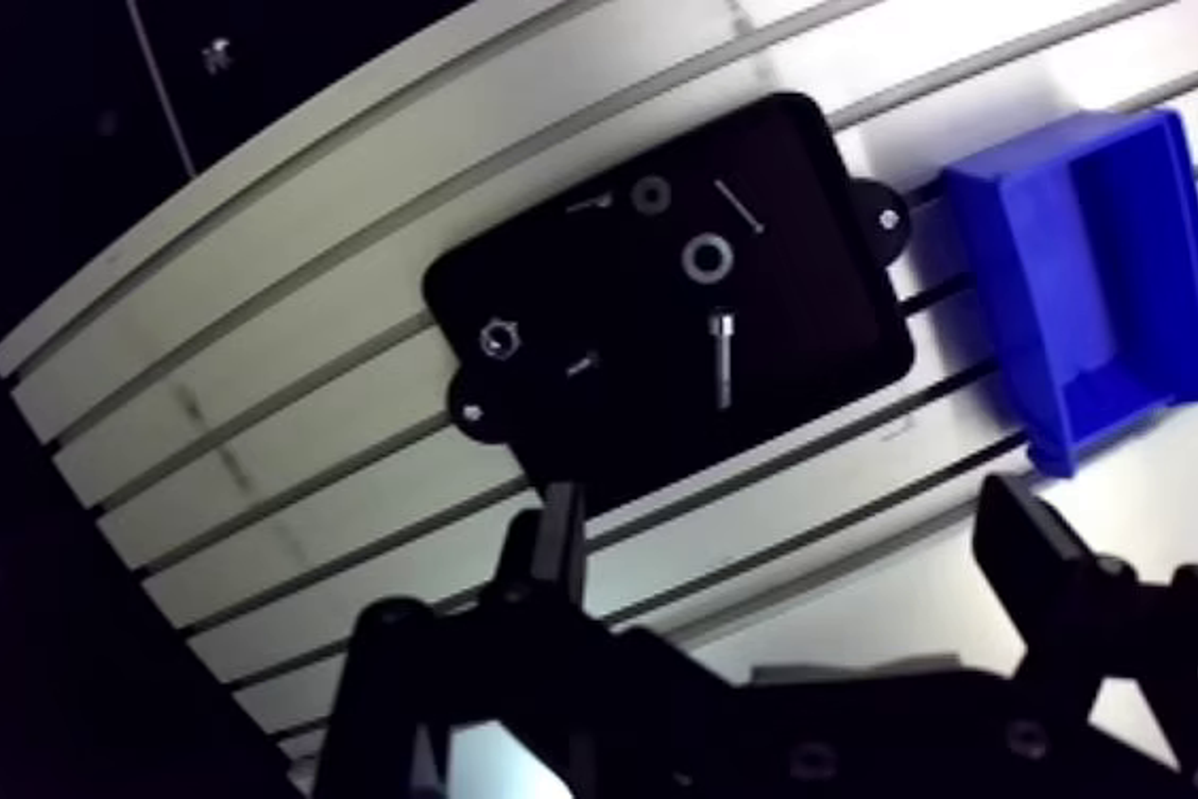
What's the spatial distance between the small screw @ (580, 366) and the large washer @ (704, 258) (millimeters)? 78 millimeters
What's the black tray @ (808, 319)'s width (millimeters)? 150 millimeters
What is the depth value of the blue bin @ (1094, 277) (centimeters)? 38.4 centimeters
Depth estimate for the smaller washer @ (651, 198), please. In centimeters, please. 36.4 centimeters
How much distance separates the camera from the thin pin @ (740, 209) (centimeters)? 36.5 centimeters
